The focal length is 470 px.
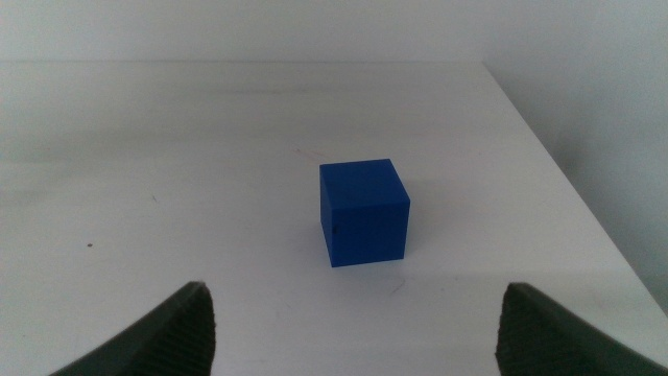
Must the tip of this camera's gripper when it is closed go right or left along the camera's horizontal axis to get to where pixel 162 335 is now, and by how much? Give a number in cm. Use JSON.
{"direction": "left", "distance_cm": 3.8}

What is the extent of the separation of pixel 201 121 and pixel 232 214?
0.166m

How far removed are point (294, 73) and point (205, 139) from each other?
18.9 centimetres

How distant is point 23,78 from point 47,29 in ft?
0.240

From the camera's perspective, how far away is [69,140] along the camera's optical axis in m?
0.456

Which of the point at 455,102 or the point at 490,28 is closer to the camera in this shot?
the point at 455,102

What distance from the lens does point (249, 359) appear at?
0.255m

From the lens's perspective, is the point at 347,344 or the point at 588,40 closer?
the point at 347,344

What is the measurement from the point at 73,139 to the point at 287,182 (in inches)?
8.84

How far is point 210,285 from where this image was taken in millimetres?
300

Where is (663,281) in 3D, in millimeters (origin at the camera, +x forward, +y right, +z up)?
(453, 323, -87)

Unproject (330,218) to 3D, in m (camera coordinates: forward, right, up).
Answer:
(0.295, 0.002, -0.018)

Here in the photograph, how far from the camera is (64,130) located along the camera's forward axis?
475 millimetres

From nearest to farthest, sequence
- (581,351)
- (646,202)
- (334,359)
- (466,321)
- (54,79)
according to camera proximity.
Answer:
1. (581,351)
2. (334,359)
3. (466,321)
4. (646,202)
5. (54,79)

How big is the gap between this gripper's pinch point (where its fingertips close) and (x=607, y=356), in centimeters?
5.6

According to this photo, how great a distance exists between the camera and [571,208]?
14.29 inches

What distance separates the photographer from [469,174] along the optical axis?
40.3cm

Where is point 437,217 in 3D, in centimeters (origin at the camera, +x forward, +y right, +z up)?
(35.6, 8.4, -2.1)

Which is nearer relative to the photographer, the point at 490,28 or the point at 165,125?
the point at 165,125

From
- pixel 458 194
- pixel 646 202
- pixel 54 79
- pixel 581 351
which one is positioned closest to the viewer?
pixel 581 351

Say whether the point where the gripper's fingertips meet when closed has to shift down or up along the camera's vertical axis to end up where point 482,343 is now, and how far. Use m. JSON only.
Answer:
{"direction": "down", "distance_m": 0.052}

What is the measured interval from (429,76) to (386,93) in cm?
7.7

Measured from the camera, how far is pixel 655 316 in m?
0.275

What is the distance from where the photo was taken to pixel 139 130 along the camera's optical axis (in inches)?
18.66

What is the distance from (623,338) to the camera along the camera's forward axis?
0.863 ft

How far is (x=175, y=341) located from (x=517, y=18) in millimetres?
614

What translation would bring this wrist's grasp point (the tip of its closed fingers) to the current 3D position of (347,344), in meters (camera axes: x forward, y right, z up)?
(0.144, 0.004, -0.053)
